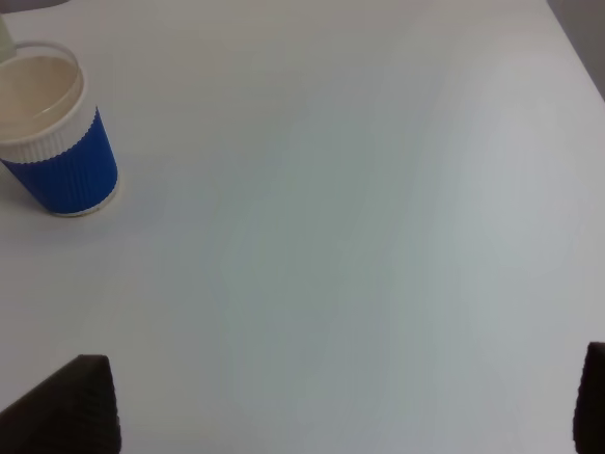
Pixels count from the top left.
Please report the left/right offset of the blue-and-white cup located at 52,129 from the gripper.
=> 0.168m to the left, roughly.
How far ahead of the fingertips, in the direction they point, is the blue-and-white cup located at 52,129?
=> I'd say 0.275m.
